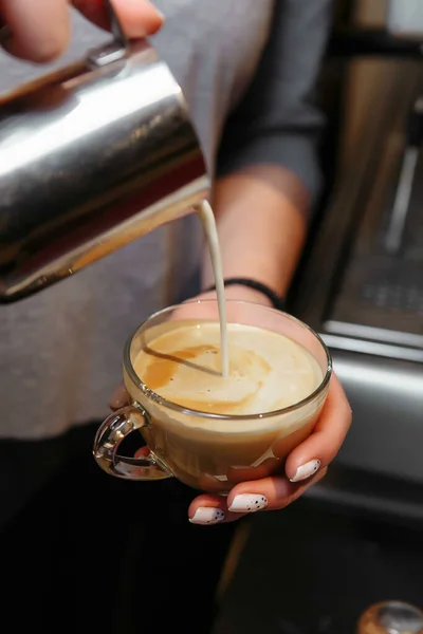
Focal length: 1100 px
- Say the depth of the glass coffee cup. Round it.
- Approx. 20 inches.
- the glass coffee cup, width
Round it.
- Approx. 4 inches.
